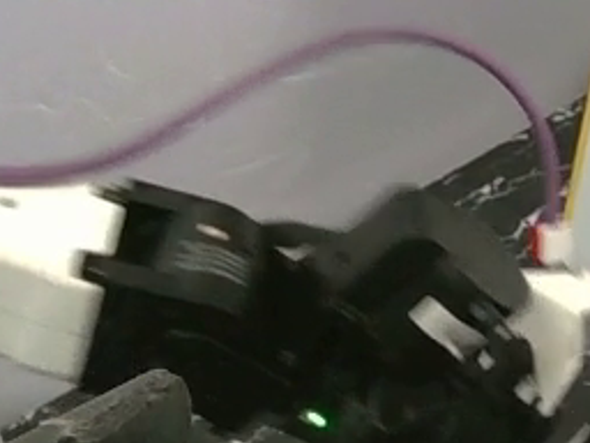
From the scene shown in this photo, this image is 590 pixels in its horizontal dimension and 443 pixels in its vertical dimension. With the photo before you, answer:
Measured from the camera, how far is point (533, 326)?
411mm

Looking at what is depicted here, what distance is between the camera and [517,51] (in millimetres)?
964

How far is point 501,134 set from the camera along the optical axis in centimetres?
96.4

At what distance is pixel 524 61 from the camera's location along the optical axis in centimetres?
97.4

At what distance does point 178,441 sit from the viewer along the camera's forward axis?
153 mm

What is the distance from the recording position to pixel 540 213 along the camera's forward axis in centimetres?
83.6

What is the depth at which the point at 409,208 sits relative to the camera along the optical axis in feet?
1.276

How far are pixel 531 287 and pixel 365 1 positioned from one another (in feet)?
1.691

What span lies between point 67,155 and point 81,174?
0.74 inches

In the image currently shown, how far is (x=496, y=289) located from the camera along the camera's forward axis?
37.9cm

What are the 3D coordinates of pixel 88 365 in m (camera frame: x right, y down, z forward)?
(-0.070, 0.052, 0.376)

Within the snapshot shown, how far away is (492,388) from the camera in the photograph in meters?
0.396

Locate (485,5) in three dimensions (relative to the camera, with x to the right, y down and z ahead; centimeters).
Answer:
(17.8, -20.1, 92.7)

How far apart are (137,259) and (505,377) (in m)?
0.149

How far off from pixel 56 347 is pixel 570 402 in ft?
1.347

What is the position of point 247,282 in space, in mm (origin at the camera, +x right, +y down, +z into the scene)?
(-15, 22, 370)
